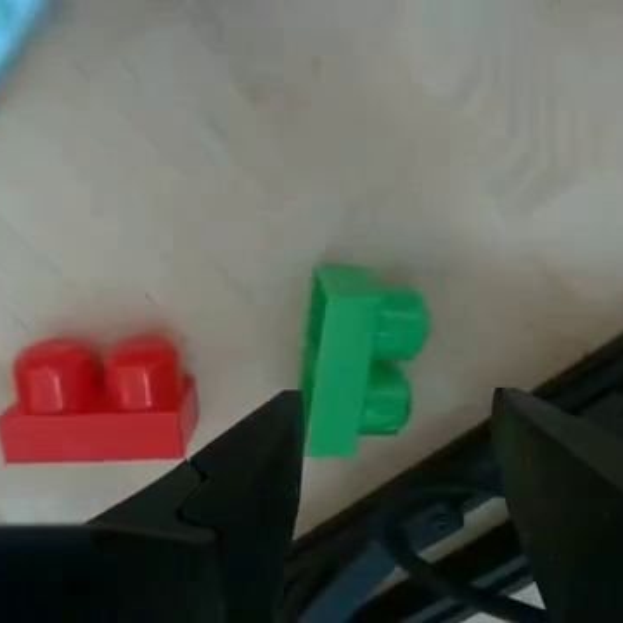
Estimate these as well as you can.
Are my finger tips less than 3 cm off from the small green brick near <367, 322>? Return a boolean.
false
